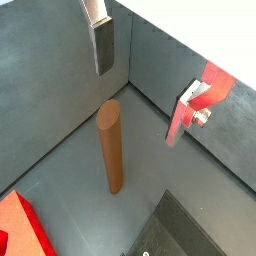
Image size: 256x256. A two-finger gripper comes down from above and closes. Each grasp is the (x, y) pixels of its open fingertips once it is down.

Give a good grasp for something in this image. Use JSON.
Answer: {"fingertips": [[90, 138], [129, 130]]}

